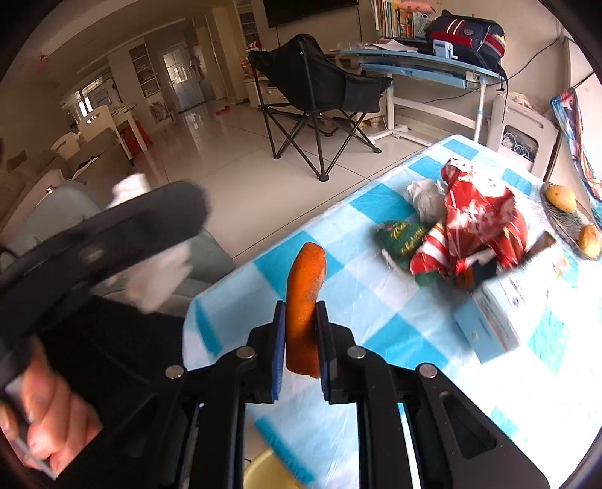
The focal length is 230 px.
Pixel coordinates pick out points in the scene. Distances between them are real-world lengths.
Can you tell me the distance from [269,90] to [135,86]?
116.73 inches

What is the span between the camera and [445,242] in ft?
0.494

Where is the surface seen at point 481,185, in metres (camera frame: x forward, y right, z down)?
(0.154, 0.161, -0.060)

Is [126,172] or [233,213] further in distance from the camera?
[126,172]

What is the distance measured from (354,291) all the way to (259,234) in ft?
2.401

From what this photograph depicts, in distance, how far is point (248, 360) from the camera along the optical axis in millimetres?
72

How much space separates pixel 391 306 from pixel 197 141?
236.7cm

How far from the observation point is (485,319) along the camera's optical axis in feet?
0.321

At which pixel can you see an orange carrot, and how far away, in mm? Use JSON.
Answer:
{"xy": [303, 286], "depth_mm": 111}

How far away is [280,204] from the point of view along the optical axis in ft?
3.180

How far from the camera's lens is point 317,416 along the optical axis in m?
0.115

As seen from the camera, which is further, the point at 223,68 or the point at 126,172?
the point at 223,68

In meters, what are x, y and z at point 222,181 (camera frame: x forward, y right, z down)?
(1.230, -0.451, -0.409)

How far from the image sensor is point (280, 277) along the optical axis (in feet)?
0.619

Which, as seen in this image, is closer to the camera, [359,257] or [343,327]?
[343,327]

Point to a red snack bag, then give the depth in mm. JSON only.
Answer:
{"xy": [478, 222], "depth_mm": 140}

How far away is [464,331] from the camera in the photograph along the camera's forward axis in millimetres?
120

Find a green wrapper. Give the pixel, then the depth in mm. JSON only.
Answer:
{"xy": [403, 235], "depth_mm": 170}

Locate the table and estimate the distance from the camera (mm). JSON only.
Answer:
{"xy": [376, 203], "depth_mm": 231}

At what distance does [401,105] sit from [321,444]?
170.4cm

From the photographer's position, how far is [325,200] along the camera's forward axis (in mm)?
937

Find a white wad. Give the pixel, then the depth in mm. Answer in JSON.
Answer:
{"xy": [425, 196], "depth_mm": 186}
